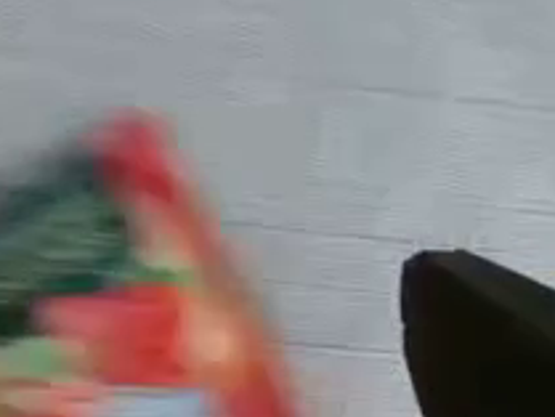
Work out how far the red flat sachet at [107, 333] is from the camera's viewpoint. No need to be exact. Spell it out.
eighteen centimetres
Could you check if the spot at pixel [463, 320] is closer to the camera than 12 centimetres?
yes
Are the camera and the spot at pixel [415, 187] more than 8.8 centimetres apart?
yes
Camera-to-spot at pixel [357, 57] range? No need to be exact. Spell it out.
eighteen centimetres
